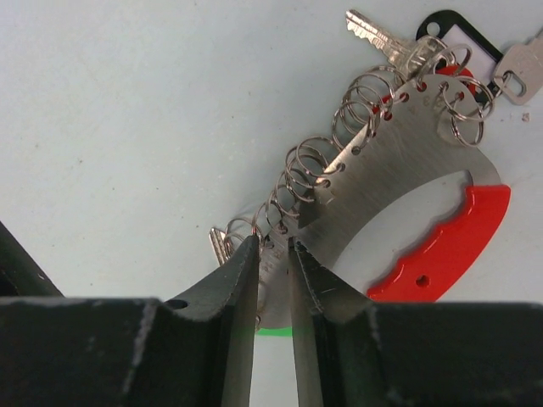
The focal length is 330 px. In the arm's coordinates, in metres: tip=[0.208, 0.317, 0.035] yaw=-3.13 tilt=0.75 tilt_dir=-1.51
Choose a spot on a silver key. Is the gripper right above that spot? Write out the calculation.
Silver key: at (521, 63)
Where the gripper would land: (274, 236)
Error right in the picture ≈ 0.112 m
Error up in the picture ≈ 0.080 m
Picture right, in the arm's axes = (cos(yaw), sin(yaw)) = (cos(-3.13), sin(-3.13)) = (-1.000, -0.012)
Picture up, in the arm's axes = (-sin(yaw), cos(yaw)) = (0.012, -1.000)
Move = error right × picture right + error up × picture up = 0.112 × (-1.000, -0.012) + 0.080 × (0.012, -1.000) = (-0.111, -0.081) m
Target = tip + move = (0.208, 0.317) + (-0.111, -0.081) = (0.097, 0.236) m
Length of the move = √((-0.111)² + (-0.081)²) = 0.137 m
Lined up (within 0.02 m)? 0.137 ≥ 0.02, so no
